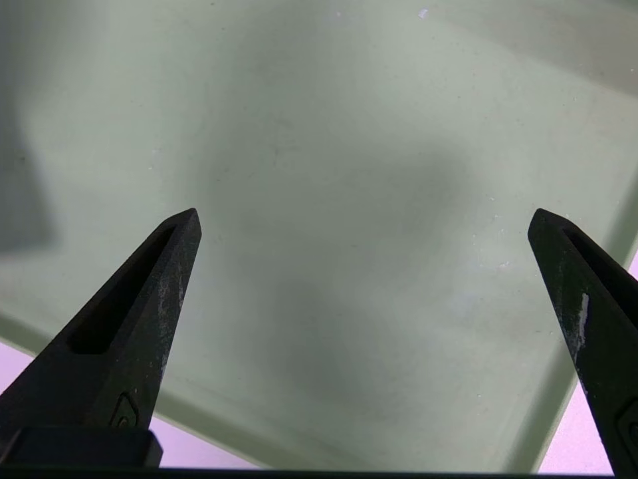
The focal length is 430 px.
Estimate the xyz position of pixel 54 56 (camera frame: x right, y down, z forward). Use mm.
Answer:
(-138, -95, 225)

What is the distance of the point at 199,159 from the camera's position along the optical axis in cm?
21.6

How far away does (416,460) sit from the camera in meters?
0.20

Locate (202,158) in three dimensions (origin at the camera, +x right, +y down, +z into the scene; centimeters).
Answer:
(-5.8, -4.1, 21.6)

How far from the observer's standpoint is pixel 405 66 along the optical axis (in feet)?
0.67

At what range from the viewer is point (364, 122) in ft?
0.68

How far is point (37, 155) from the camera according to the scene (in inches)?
8.88

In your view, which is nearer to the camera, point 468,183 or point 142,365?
point 142,365

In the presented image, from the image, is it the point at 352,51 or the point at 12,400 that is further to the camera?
the point at 352,51

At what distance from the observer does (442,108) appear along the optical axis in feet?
0.67

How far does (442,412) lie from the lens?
20.2cm

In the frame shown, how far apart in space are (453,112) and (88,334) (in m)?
0.18

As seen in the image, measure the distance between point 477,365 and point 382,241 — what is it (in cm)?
7.3

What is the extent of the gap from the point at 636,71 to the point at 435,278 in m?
0.13

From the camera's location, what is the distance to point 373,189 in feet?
0.68

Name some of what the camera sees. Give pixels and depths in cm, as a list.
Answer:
- green tray (355, 287): 20.7 cm

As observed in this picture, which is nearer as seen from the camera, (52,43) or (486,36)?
(486,36)

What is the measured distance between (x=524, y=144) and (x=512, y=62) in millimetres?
39
